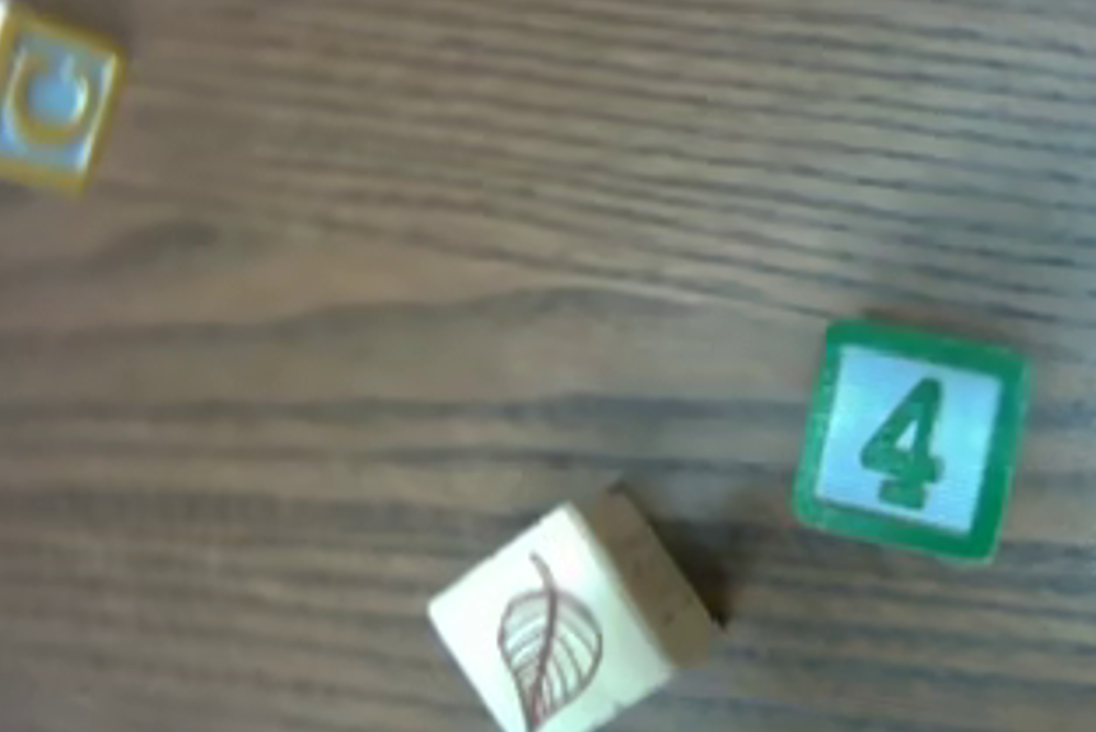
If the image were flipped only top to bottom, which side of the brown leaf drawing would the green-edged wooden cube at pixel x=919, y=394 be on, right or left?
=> right
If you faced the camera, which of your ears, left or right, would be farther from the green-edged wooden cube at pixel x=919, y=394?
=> right
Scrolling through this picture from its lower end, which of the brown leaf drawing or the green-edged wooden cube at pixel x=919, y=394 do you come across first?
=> the brown leaf drawing
